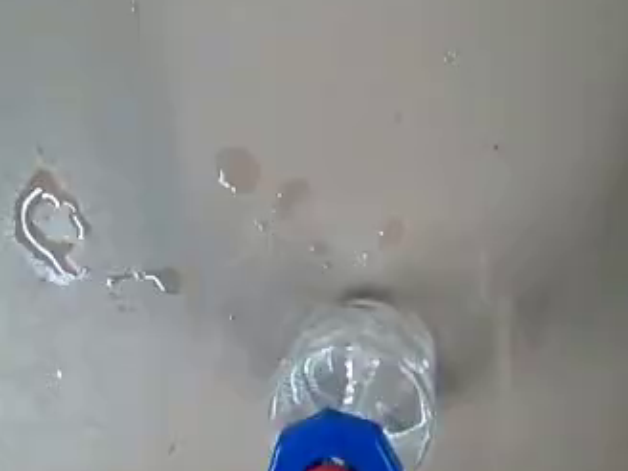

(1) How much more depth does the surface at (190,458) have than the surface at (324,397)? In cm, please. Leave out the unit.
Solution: 10.3
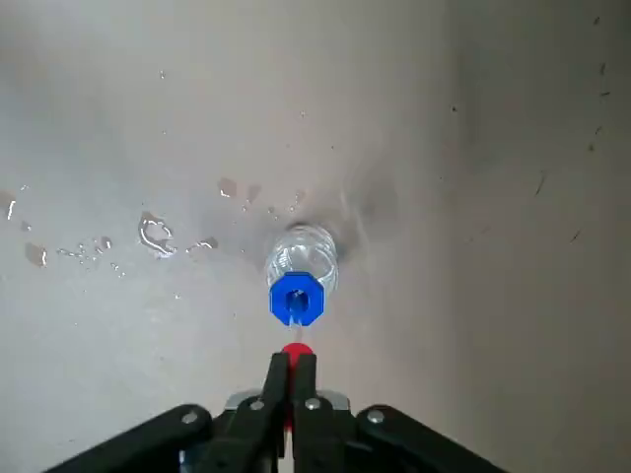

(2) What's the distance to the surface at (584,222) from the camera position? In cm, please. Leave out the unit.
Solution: 32.7
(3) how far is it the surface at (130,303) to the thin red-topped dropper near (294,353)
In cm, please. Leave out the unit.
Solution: 27.4
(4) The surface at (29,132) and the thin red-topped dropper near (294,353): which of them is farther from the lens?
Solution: surface at (29,132)
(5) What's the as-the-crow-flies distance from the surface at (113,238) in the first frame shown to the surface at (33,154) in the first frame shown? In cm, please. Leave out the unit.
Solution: 4.5
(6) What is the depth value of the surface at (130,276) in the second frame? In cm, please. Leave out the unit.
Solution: 35.5
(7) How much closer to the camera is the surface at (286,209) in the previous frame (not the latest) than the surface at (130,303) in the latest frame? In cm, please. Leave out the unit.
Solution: 7.5
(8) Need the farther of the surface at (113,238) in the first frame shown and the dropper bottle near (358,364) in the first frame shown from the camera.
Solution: surface at (113,238) in the first frame shown
